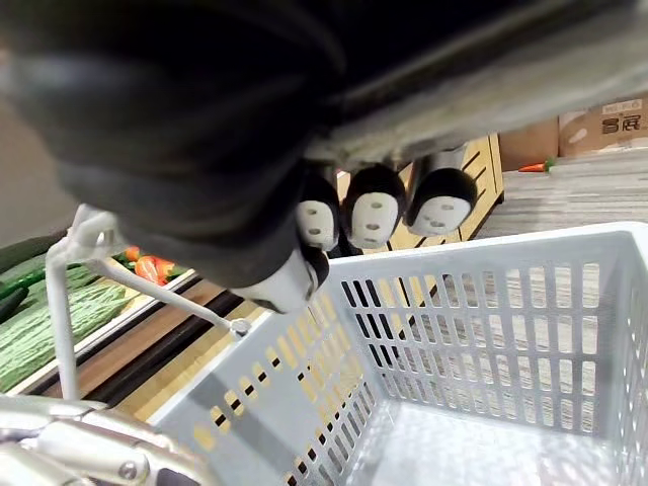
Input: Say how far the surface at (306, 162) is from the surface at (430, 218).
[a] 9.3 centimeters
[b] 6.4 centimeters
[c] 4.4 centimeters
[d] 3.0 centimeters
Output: c
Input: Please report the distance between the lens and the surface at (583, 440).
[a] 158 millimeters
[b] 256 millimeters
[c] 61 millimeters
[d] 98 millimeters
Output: b
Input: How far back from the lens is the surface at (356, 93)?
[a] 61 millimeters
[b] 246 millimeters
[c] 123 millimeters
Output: a
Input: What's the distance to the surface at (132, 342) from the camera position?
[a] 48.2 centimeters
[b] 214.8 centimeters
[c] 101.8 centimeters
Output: a
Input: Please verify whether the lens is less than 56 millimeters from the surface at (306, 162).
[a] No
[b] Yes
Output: a
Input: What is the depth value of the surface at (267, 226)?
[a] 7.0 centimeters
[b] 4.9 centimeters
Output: a
